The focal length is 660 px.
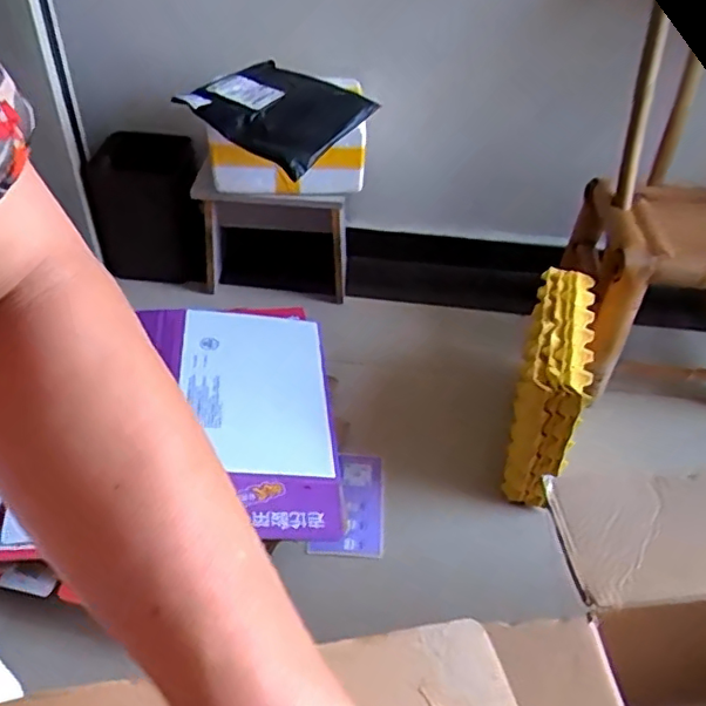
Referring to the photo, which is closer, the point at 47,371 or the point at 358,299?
the point at 47,371

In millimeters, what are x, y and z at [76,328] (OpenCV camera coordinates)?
(-95, -8, 225)

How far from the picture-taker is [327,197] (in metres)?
1.260

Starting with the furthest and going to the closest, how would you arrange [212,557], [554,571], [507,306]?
1. [507,306]
2. [554,571]
3. [212,557]

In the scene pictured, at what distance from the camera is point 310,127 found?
122.8 centimetres

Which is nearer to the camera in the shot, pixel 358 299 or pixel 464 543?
pixel 464 543

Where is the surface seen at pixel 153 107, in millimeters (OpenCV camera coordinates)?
(-363, -447, 1194)

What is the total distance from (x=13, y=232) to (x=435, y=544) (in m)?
1.092

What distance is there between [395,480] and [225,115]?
72.4cm

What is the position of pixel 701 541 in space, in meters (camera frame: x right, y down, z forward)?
(0.497, 0.268, 0.935)

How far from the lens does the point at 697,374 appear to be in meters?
1.242

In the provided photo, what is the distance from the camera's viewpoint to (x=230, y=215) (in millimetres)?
1447

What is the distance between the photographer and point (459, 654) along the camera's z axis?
380mm

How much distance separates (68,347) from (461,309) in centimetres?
130.4

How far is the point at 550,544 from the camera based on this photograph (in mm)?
1086

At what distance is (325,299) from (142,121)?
1.679 ft

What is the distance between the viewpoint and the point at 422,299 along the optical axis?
4.965 ft

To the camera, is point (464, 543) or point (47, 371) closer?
point (47, 371)

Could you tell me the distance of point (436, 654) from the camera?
0.377m

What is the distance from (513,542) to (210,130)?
0.876 m

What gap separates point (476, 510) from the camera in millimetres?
1152

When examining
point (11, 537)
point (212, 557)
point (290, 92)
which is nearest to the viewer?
point (212, 557)

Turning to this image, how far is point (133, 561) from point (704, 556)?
949mm
